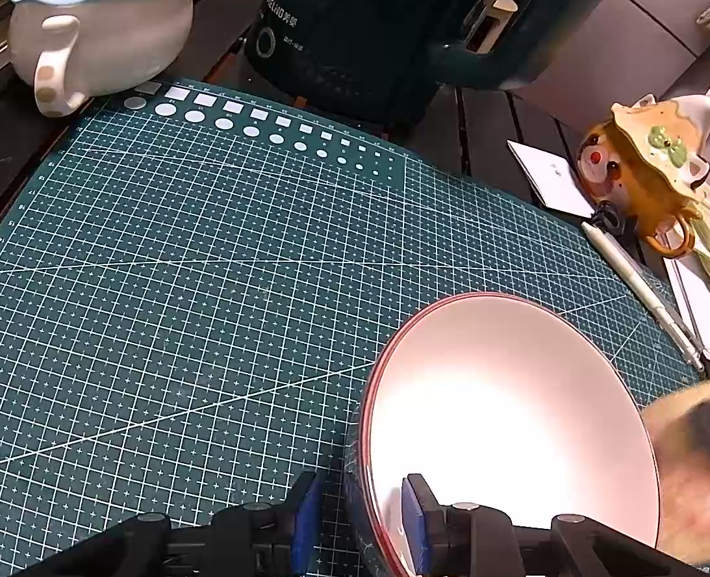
Input: Find the distance between the dark green kettle at pixel (416, 2) and the camera.
Output: Around 248 mm.
Input: What's the camera depth reading for the orange clown mug at pixel (649, 179)?
Output: About 325 mm from the camera.
Input: What's the depth to the spot at pixel (518, 39)?
Output: Its depth is about 226 mm.
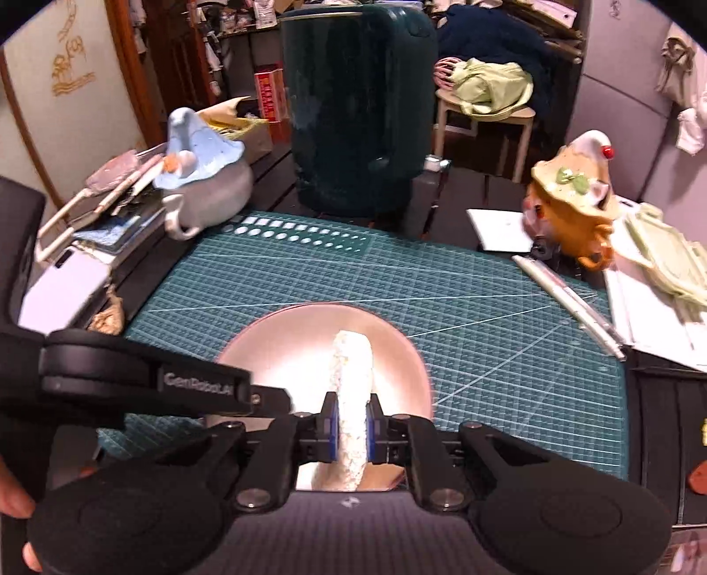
Input: Find the distance between the bowl at pixel (397, 349) and the camera.
Output: Around 173 mm.
Input: What's the camera depth reading for the sponge at pixel (352, 376)?
Output: About 134 mm from the camera.
Input: What's the depth to the spot at pixel (393, 298)?
Output: Its depth is about 272 mm.
